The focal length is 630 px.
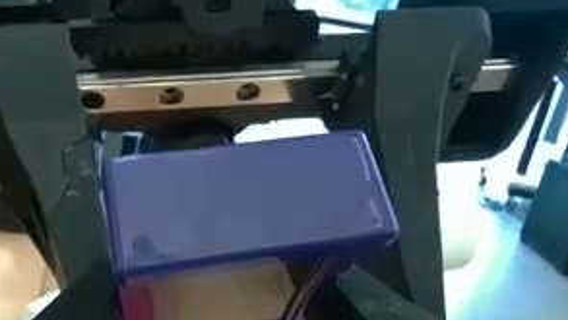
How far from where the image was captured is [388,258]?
0.142 meters

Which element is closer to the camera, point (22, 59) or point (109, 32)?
point (22, 59)

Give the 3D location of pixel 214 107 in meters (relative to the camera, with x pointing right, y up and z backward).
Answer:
(-0.018, 0.014, -0.165)

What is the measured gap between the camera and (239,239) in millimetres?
80

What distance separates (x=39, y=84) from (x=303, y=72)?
6.8 cm

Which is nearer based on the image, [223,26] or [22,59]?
[22,59]

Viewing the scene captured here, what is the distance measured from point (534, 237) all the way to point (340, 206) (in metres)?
3.606

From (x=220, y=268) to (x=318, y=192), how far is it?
0.016m

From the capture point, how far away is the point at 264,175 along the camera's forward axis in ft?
0.283

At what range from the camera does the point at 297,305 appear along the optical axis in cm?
10.3

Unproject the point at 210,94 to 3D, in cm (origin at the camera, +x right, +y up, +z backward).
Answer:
(-1.9, 1.7, -16.1)

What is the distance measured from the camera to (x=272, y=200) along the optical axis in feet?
0.275

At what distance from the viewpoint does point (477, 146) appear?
0.641ft

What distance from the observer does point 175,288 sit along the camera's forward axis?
0.091m

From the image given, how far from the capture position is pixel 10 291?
532mm

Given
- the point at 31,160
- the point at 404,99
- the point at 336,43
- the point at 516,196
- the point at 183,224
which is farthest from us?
the point at 516,196

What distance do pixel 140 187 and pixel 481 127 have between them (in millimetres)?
133

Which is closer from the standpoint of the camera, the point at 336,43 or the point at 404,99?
the point at 404,99

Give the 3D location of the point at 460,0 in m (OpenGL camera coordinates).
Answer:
(0.042, 0.039, -0.166)

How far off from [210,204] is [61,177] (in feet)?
0.174

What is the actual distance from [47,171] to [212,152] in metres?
0.051

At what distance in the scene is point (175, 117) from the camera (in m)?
0.164

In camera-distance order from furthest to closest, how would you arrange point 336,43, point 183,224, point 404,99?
point 336,43 → point 404,99 → point 183,224
